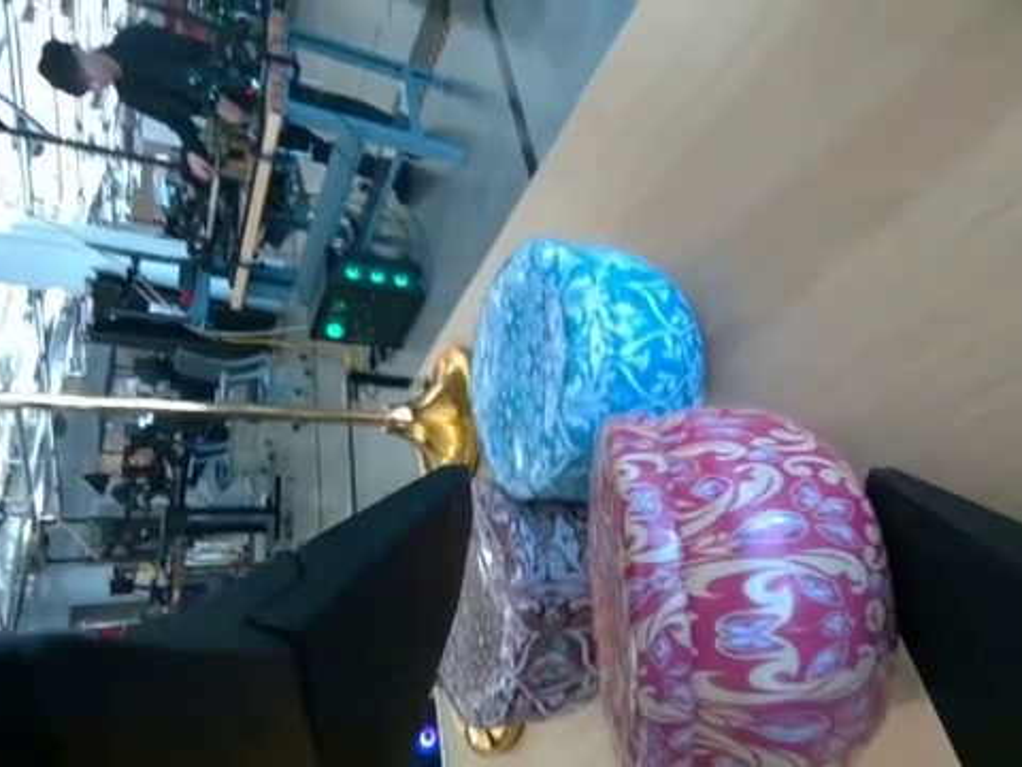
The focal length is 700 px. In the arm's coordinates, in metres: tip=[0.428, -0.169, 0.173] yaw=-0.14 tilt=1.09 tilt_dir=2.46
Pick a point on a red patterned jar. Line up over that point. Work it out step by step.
Red patterned jar: at (737, 574)
Going straight down, the gripper lands at: (677, 497)
Error right in the picture ≈ 0.021 m
Error up in the picture ≈ -0.008 m
Picture right, in the arm's axes = (cos(yaw), sin(yaw)) = (cos(-0.14), sin(-0.14)) = (0.990, -0.140)
Picture up, in the arm's axes = (-sin(yaw), cos(yaw)) = (0.140, 0.990)
Move = error right × picture right + error up × picture up = 0.021 × (0.990, -0.140) + (-0.008) × (0.140, 0.990) = (0.020, -0.011) m
New position = tip + move = (0.428, -0.169) + (0.020, -0.011) = (0.448, -0.180) m
Length of the move = √(0.020² + (-0.011)²) = 0.023 m
Lined up before the move (within 0.02 m)? 0.023 ≥ 0.02, so no
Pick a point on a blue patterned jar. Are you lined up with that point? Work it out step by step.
Blue patterned jar: at (578, 356)
Going straight down, the gripper lands at: (677, 497)
Error right in the picture ≈ -0.035 m
Error up in the picture ≈ 0.027 m
Picture right, in the arm's axes = (cos(yaw), sin(yaw)) = (cos(-0.14), sin(-0.14)) = (0.990, -0.140)
Picture up, in the arm's axes = (-sin(yaw), cos(yaw)) = (0.140, 0.990)
Move = error right × picture right + error up × picture up = -0.035 × (0.990, -0.140) + 0.027 × (0.140, 0.990) = (-0.031, 0.032) m
New position = tip + move = (0.428, -0.169) + (-0.031, 0.032) = (0.397, -0.137) m
Length of the move = √((-0.031)² + 0.032²) = 0.045 m
Lined up (within 0.02 m)? 0.045 ≥ 0.02, so no
